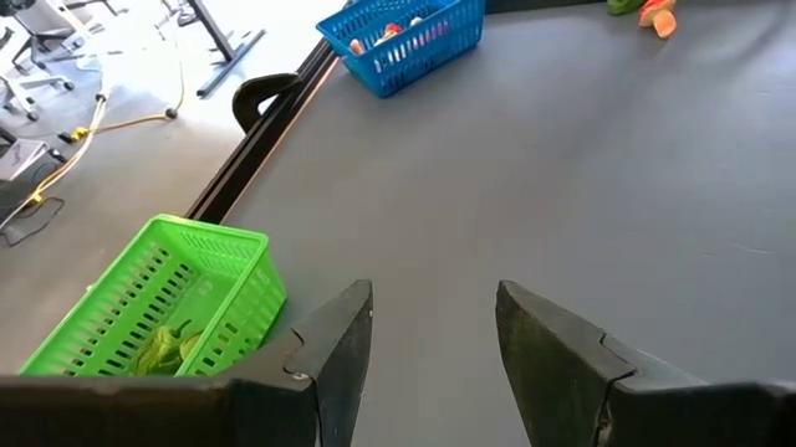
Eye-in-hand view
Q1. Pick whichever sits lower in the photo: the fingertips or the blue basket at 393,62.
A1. the fingertips

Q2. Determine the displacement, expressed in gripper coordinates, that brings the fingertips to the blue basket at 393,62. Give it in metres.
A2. left 0.019 m / up 0.073 m / forward 0.315 m

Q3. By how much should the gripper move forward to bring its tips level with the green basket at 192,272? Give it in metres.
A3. around 0.185 m

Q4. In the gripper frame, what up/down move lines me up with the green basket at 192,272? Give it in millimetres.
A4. down 85 mm

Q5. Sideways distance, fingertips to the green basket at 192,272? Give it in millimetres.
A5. left 175 mm

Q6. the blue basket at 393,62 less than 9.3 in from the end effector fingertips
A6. no

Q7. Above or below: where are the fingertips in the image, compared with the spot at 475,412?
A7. above

